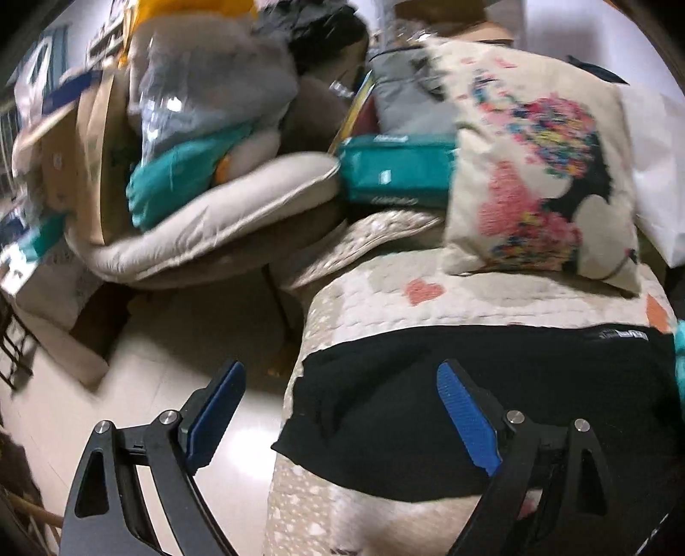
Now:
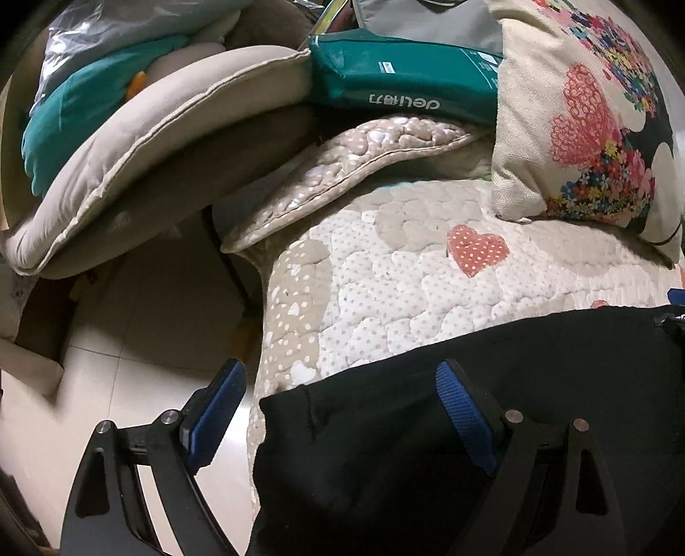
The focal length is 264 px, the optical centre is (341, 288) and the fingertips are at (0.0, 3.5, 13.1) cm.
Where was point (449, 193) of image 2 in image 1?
[416, 260]
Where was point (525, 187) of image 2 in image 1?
[464, 253]
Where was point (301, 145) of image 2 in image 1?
[331, 228]
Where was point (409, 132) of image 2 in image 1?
[396, 221]
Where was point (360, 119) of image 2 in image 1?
[368, 210]
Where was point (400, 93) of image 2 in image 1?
[393, 194]
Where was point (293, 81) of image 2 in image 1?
[328, 188]
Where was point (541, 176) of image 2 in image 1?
[475, 245]
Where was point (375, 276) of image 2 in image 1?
[363, 304]
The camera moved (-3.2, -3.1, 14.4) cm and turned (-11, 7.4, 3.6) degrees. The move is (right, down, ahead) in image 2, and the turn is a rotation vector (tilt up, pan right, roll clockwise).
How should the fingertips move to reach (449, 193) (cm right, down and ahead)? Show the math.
In image 1: (416, 260)
Lens distortion: too large to triangulate
Depth ≈ 18.0 cm
Right of the camera ≈ 8.2 cm
Down from the camera ≈ -7.2 cm
Offset = (right, down, depth) − fingertips = (8.2, -7.2, 18.0) − (0.0, 3.5, 13.1) = (8.2, -10.7, 4.9) cm
Is that point where the fingertips would close? no
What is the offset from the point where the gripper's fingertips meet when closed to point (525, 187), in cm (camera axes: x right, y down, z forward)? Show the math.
In image 1: (464, 253)
Lens distortion: too large to triangulate
Depth ≈ 15.3 cm
Right of the camera ≈ 13.9 cm
Down from the camera ≈ -7.6 cm
Offset = (right, down, depth) − fingertips = (13.9, -7.6, 15.3) − (0.0, 3.5, 13.1) = (13.9, -11.1, 2.2) cm
Is that point where the fingertips would close? no
